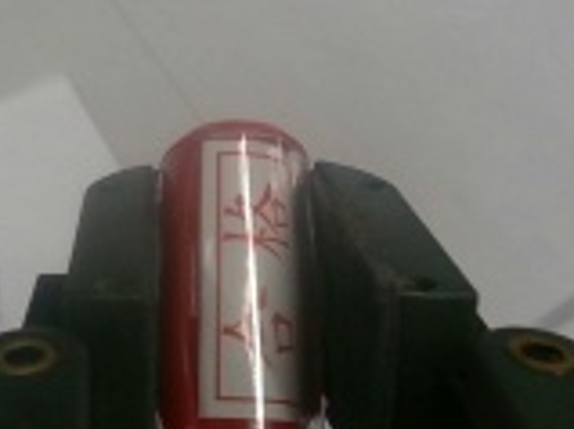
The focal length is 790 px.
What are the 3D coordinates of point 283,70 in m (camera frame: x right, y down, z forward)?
(-0.002, -0.049, 0.265)

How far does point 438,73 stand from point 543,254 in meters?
0.070

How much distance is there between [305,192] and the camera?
107mm

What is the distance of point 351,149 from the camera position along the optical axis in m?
0.254

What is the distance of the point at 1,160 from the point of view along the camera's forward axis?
0.230 meters

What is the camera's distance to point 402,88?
26.8 cm

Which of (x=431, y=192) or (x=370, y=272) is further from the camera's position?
(x=431, y=192)

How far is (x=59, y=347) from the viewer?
70mm

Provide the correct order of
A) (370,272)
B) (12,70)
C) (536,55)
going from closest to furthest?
(370,272) < (12,70) < (536,55)

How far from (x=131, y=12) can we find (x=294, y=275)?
0.197m

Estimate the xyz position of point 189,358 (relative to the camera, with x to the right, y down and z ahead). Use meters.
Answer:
(-0.011, 0.017, 0.091)

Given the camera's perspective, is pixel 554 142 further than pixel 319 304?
Yes

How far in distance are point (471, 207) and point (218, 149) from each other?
0.520ft

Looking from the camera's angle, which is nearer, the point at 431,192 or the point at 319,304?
the point at 319,304

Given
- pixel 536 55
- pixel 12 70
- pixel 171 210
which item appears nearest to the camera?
pixel 171 210

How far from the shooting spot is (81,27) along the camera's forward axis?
10.33 inches

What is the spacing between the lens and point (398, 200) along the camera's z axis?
0.097m

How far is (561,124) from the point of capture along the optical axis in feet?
0.887

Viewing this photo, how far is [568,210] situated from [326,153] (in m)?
0.075

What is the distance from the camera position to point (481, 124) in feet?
0.872

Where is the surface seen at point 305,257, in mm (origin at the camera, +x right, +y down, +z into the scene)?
(2, 5, 99)

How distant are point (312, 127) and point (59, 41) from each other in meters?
0.090

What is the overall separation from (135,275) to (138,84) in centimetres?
18.4
